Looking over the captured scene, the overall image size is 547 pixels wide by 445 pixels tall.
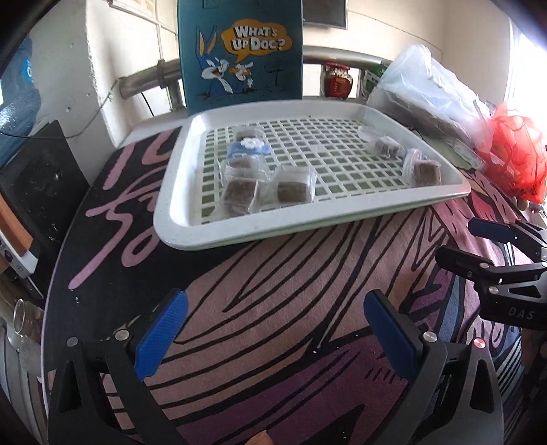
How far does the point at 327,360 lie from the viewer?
0.328 feet

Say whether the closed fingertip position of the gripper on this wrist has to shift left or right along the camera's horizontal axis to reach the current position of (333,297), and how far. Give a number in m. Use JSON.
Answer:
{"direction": "right", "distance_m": 0.038}

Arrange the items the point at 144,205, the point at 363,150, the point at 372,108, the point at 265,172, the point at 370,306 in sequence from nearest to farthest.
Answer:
the point at 370,306, the point at 265,172, the point at 144,205, the point at 363,150, the point at 372,108

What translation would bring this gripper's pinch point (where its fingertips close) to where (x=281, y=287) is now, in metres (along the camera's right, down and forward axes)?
(0.005, 0.003, 0.002)

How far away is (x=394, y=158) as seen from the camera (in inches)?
8.76

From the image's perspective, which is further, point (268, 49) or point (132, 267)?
point (268, 49)

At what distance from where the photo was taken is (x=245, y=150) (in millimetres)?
181

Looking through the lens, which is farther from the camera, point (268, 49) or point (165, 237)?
point (268, 49)

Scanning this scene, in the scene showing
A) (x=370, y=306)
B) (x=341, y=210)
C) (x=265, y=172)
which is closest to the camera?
(x=370, y=306)

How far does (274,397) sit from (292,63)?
51.0cm

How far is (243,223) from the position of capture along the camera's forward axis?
0.119 meters

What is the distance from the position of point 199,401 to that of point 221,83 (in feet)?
1.580

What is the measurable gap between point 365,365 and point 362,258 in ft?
0.254

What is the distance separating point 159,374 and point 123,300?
62mm

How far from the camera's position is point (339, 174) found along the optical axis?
194 mm

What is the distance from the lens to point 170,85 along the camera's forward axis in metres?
0.374

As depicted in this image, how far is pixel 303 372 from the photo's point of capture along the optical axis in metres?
0.096

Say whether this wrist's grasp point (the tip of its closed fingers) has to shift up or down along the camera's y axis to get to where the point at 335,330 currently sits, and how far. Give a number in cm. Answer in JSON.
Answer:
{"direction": "down", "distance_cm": 2.5}

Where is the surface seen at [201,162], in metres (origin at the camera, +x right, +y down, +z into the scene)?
(-0.081, -0.074, 0.213)

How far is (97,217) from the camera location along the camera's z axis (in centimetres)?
17.6

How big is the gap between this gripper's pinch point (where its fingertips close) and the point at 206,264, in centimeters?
5.1

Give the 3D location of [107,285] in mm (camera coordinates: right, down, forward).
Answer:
(-135, 45, 126)

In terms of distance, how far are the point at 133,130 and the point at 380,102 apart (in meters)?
0.565

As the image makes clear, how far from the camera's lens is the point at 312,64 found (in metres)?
0.432

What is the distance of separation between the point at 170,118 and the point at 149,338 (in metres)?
0.465

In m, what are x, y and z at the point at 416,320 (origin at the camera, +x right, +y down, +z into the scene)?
(0.097, 0.062, 0.110)
